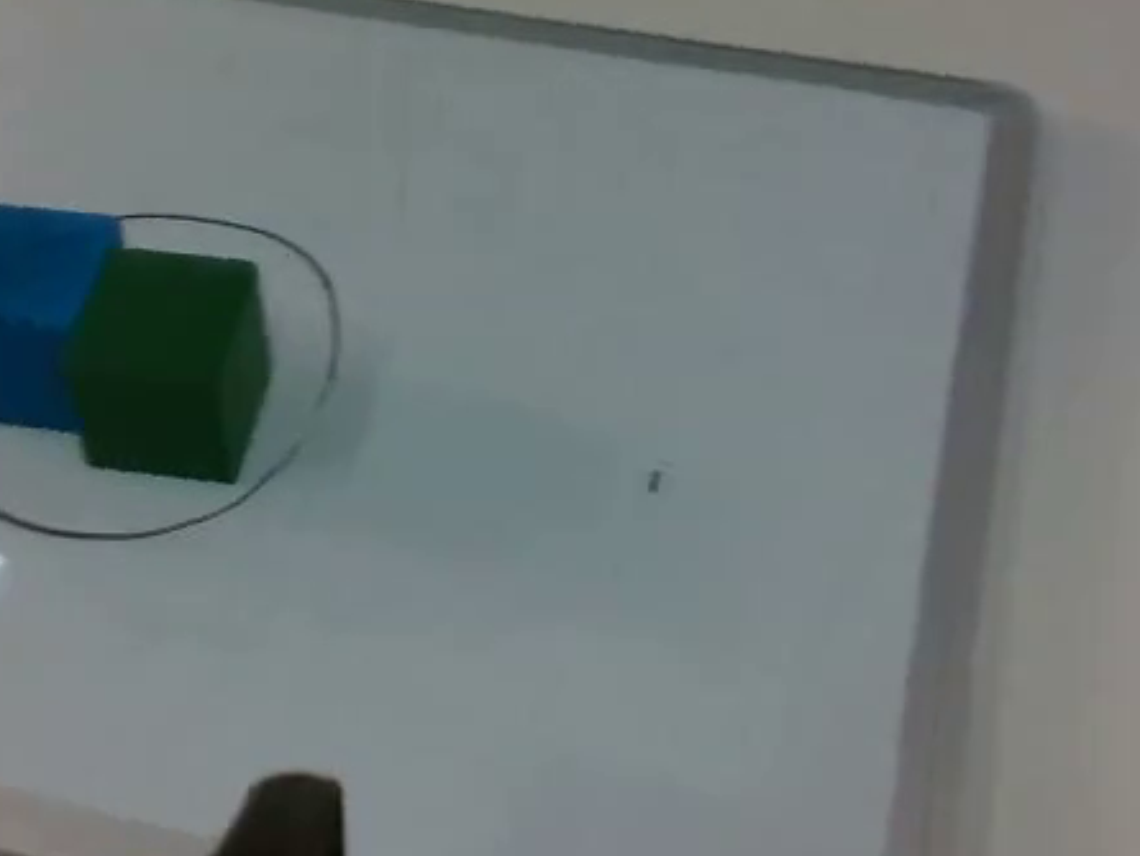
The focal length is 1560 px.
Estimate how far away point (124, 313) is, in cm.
47.0
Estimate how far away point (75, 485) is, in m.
0.494
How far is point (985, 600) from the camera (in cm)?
45.5
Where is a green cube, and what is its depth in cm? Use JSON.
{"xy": [165, 365], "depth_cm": 45.6}
